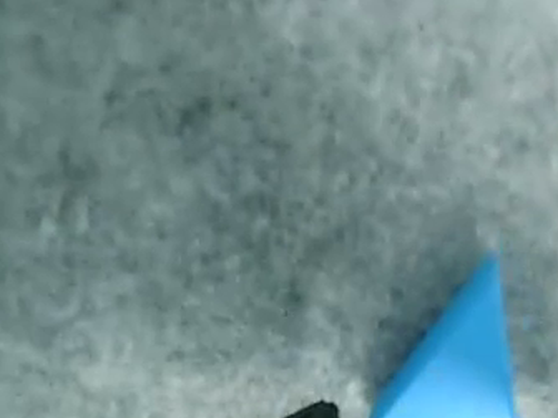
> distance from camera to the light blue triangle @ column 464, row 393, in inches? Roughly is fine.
About 5 in.
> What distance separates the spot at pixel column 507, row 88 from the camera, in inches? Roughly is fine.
About 5 in.
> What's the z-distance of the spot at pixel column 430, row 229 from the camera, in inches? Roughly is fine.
About 5 in.
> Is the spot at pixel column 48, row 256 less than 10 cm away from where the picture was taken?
No.
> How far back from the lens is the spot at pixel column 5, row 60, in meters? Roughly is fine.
About 0.13 m.
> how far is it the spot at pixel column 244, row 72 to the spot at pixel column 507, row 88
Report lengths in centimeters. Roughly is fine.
About 4 cm.
